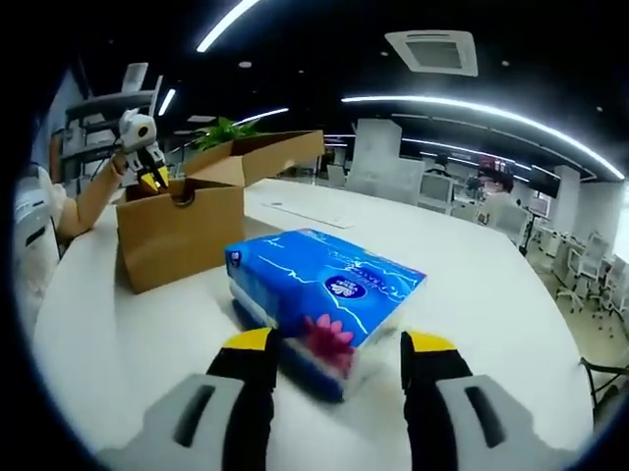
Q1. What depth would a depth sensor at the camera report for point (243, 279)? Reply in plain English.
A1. The depth is 5.1 inches.

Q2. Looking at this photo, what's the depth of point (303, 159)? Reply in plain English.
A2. Estimated at 10.7 inches.

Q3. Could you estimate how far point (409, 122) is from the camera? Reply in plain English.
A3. Depth: 181.9 inches.

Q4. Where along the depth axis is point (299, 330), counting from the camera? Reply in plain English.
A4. Roughly 3.8 inches from the viewpoint.

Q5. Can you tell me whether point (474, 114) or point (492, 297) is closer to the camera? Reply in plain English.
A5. Closer: point (492, 297)

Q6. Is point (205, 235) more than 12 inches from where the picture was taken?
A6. No.

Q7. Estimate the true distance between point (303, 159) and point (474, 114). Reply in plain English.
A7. It comes to 188.8 inches.

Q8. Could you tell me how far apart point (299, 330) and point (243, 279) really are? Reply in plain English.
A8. My estimate is 2.3 inches.

